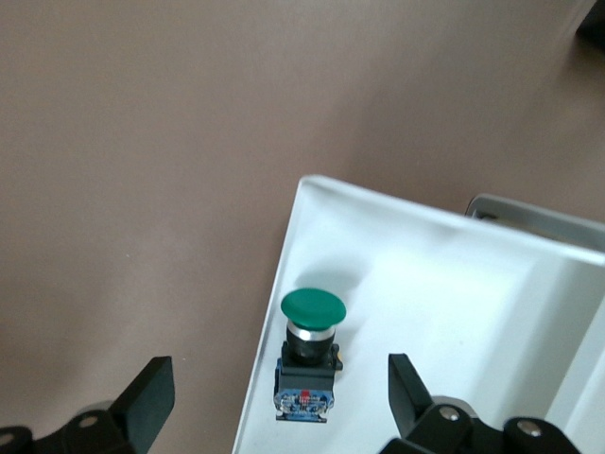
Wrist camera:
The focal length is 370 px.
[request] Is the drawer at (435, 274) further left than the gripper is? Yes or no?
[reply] No
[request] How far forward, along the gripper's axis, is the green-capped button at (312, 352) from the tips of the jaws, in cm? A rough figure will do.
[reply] About 3 cm along the axis.
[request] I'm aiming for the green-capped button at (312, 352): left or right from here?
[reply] Right, judging by the image.
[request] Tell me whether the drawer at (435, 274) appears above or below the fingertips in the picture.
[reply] In the picture, the drawer at (435, 274) is above the fingertips.
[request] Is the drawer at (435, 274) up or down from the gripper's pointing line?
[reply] The gripper should go up.
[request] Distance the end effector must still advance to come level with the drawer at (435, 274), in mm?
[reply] 71 mm or so.
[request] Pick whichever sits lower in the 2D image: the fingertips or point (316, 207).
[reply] In the 2D image, the fingertips appear lower than point (316, 207).
